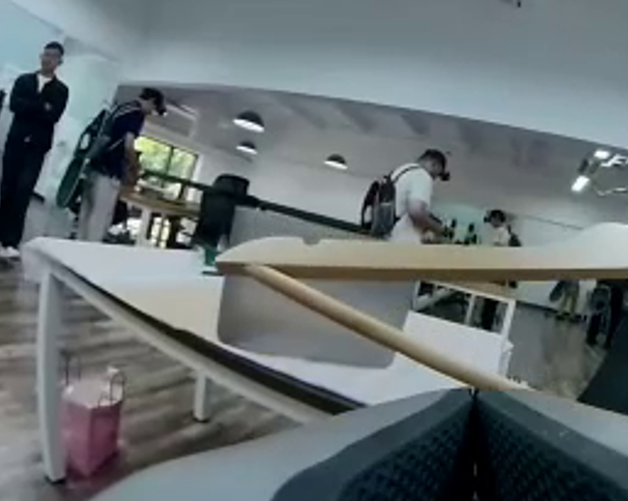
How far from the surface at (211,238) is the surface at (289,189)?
about 3.42 m
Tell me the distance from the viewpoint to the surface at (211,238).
about 3.56 m
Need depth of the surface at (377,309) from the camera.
about 0.75 m
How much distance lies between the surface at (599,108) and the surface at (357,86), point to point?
about 2.57 m
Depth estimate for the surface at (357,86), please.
about 3.84 m
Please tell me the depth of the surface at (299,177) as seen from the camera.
about 6.68 m
